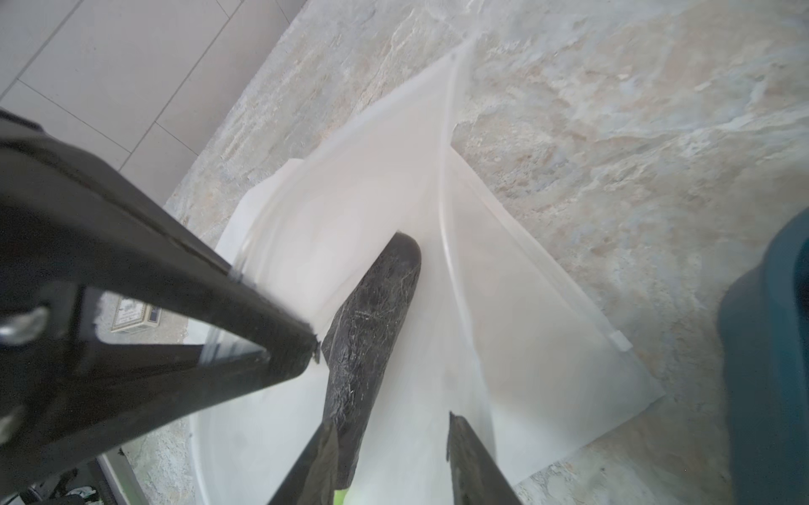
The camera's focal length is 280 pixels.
Aligning the TCP with the translucent sheet at (507, 353) requires a shift to the right.
In the gripper's forward direction, the gap from the tips to the translucent sheet at (507, 353) measures 101 mm.
